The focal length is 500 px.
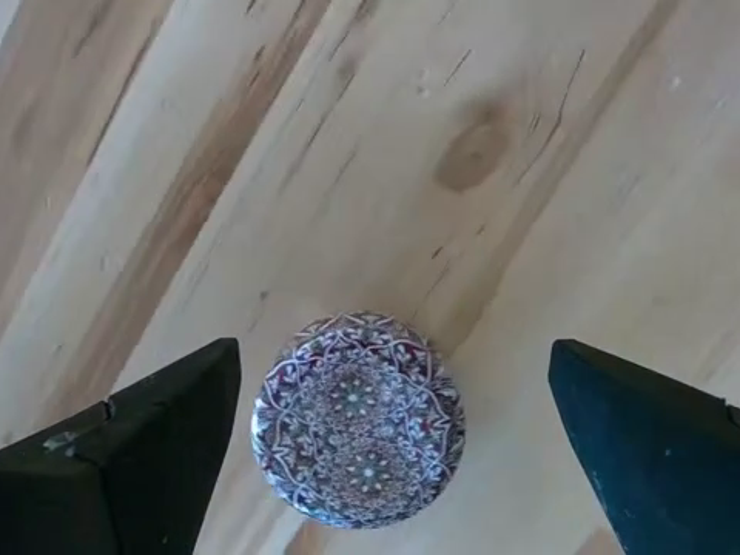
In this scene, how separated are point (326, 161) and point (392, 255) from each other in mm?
39

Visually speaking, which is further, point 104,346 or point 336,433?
point 104,346

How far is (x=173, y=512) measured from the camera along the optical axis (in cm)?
7.5

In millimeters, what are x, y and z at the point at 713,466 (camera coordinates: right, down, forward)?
(44, 24, 66)

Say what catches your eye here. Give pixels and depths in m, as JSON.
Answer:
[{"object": "lilac patterned holder", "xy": [358, 420], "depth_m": 0.142}]

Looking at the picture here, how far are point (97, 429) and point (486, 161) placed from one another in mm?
140

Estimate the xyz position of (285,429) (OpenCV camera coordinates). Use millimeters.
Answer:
(-24, 43, 141)

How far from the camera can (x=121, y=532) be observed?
0.061m

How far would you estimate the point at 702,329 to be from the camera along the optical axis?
17.9 centimetres

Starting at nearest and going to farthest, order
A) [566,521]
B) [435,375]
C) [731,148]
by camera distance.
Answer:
[435,375] → [731,148] → [566,521]

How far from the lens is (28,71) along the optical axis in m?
0.160

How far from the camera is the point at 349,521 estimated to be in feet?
0.478

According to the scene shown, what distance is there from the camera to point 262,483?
7.38 inches

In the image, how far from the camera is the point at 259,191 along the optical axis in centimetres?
16.8

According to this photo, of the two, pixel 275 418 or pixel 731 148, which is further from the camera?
pixel 731 148

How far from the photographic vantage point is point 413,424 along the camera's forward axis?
0.141m

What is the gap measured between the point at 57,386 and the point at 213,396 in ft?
0.419

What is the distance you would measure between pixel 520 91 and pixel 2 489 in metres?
0.166
